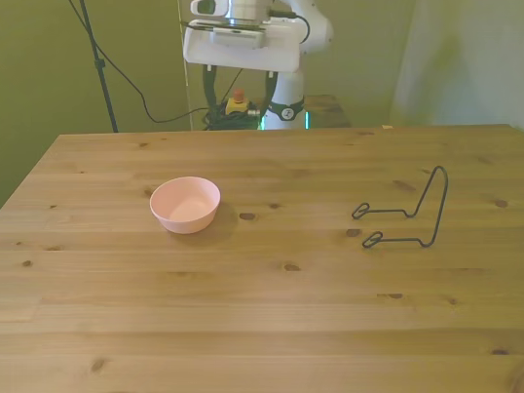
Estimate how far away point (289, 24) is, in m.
0.620
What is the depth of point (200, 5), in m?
0.618
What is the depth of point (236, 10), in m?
0.599
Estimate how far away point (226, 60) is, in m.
0.656
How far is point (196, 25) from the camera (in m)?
0.640
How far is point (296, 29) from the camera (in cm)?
61.9
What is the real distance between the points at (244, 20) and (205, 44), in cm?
7.9
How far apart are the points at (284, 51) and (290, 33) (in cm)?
2.9
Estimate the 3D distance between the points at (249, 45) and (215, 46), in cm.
5.8
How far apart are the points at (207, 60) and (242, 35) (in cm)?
7.2
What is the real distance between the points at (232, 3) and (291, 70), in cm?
14.3
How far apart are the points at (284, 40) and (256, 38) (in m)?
0.047
